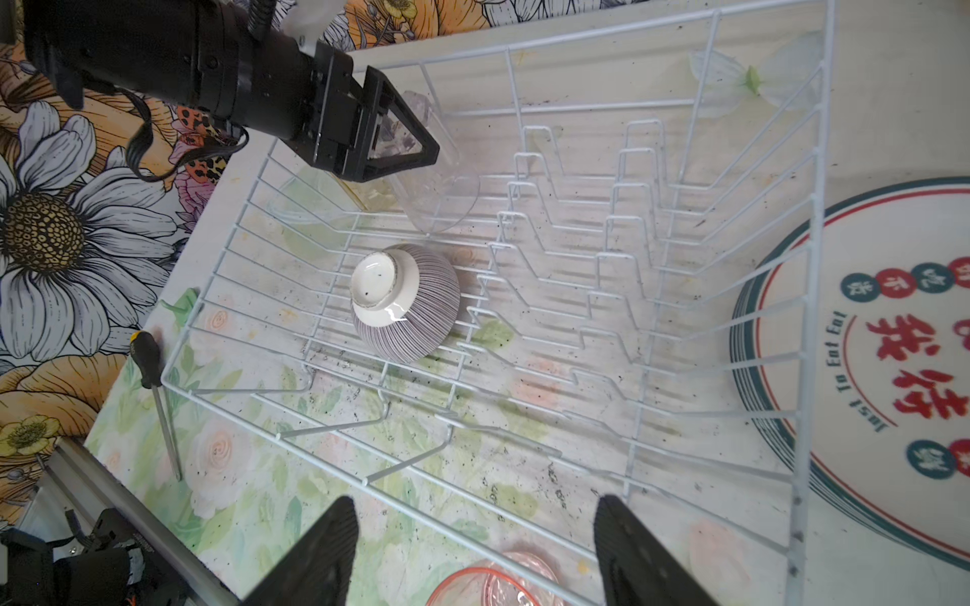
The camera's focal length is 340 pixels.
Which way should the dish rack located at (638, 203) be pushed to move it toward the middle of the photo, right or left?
Left
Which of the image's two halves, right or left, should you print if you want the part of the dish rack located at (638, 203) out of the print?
Left
